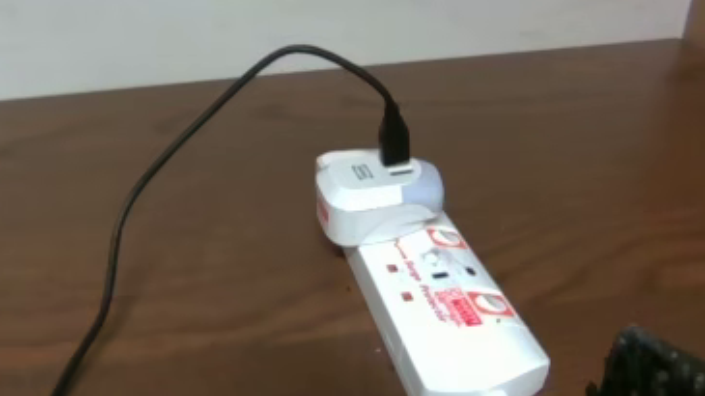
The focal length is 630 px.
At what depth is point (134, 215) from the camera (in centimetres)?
41.6

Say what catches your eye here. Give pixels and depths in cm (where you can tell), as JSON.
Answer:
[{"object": "socket", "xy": [451, 306], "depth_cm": 32.1}, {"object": "black cable", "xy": [122, 221]}]

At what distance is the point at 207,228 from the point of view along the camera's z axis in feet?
1.336

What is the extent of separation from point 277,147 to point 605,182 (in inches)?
9.57

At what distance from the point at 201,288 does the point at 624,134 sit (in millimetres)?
372

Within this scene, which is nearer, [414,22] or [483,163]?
[483,163]

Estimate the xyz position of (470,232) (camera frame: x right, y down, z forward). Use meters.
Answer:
(0.074, 0.022, 0.419)

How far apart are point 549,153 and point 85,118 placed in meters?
0.391

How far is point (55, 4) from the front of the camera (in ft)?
1.733

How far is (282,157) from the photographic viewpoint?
0.489m

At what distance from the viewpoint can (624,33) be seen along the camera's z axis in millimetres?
712

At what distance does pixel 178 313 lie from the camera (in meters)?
0.341

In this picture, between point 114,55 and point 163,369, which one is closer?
point 163,369

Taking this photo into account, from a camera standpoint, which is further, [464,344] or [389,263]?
[389,263]

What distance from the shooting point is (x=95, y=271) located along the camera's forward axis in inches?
14.42

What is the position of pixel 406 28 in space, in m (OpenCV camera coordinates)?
(0.052, -0.171, 0.638)

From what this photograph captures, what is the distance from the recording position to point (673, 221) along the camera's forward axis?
1.445 feet

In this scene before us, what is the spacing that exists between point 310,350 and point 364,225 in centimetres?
7.5
